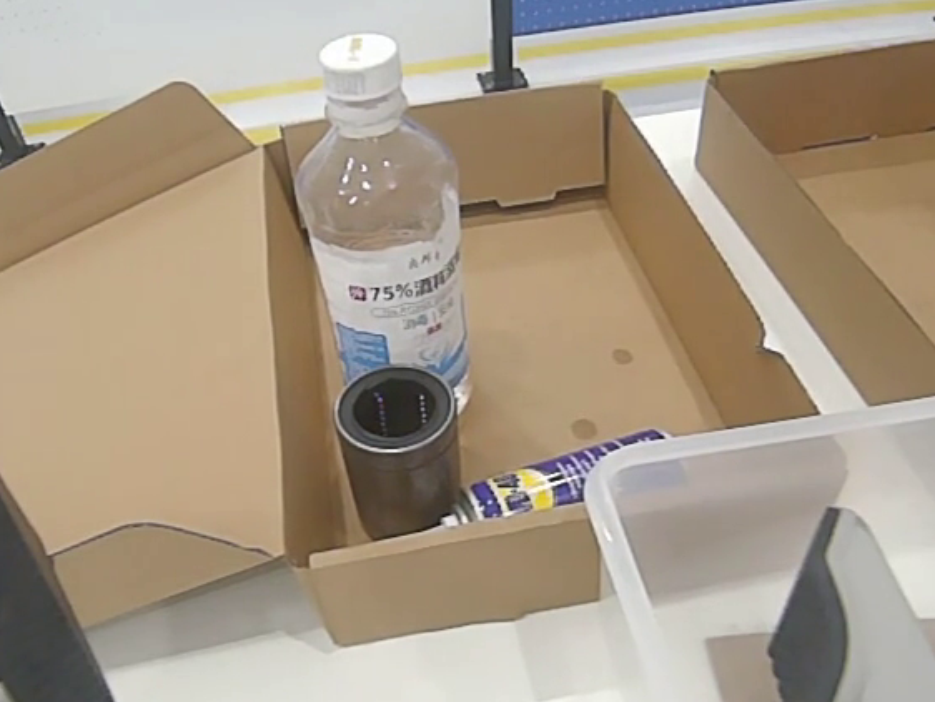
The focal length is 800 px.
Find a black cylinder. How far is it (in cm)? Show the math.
Pixel: (398, 448)
Opposite edges: (343, 461), (457, 438)
Apparent span = √((457 - 343)² + (461 - 438)²) = 116 px
Actual span ≈ 4.7 cm
Depth = focal length · actual span / apparent span = 800 · 4.7 / 116 = 32.4 cm
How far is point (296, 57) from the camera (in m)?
2.286
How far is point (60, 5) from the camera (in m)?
2.103
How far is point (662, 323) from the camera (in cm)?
44.6
